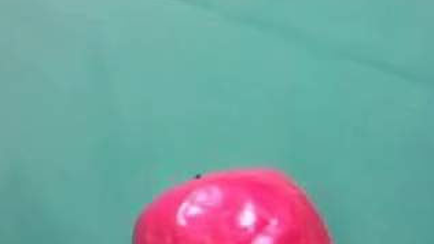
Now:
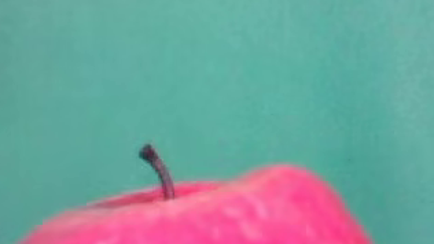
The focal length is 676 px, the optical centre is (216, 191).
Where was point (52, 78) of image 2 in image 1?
[152, 175]
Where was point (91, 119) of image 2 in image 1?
hidden
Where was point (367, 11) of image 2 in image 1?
[308, 126]
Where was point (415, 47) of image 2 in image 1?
[334, 140]
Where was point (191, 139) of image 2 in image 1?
hidden
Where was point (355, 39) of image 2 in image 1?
[304, 139]
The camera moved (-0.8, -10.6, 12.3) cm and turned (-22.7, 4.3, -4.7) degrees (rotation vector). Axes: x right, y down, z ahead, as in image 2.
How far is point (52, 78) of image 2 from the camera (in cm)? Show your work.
Match in image 1: (152, 175)
Lens distortion: small
Corrected for the turn = (152, 175) rotated by (22.7, -4.3, 4.7) degrees = (105, -121)
Parallax in y = -121 − 78 = -199 px
Pixels from centre = -121 − 191 = -312 px
Depth = (focal length × move down − pixels from centre × move ahead) / parallax = (676 × (-10.6) − (-312) × 12.3) / (-199) = (-7165.6 − (-3837.6)) / (-199) = -3328 / (-199) = 16.7 cm
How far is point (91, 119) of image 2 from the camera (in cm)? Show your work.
Match in image 1: hidden, so can't triangulate
Depth ≈ 16.5 cm
